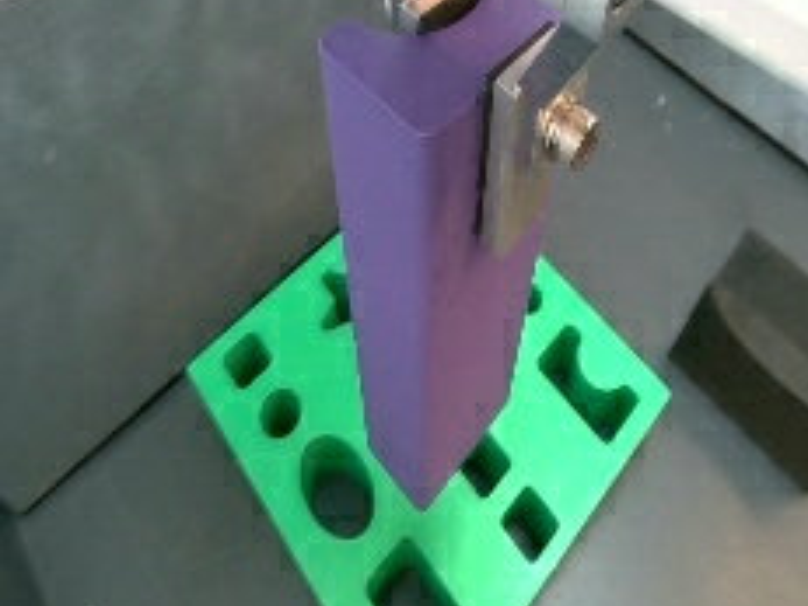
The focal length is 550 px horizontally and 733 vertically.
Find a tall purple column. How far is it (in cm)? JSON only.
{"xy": [435, 317], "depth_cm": 15.5}
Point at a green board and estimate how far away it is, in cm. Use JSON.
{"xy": [421, 604], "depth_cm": 34.7}
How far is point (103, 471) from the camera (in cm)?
37.9
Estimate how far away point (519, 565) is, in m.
0.313
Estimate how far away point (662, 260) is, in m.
0.473
